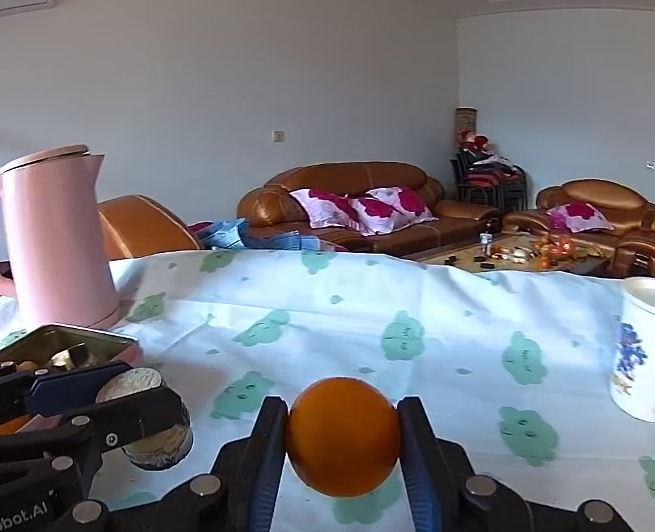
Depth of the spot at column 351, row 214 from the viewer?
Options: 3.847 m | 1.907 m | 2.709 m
2.709 m
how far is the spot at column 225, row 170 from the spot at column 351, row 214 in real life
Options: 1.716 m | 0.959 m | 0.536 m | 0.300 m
0.959 m
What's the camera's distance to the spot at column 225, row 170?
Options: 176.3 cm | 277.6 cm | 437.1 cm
277.6 cm
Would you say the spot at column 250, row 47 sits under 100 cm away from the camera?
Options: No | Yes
No
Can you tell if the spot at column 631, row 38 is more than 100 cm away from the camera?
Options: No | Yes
Yes
